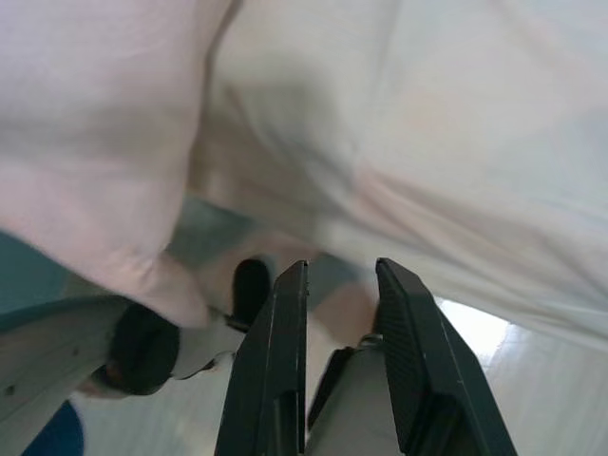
Seen from the camera, the surface at x=272, y=371 lies at a depth of 69 mm.
Comparing the surface at x=18, y=375 and the surface at x=380, y=273, the smaller distance from the camera belongs to the surface at x=380, y=273.
Going straight from the surface at x=298, y=433 to the surface at x=432, y=416 covers 24 mm.
Between the surface at x=10, y=409 and the surface at x=432, y=416, the more distant from the lens is the surface at x=10, y=409.
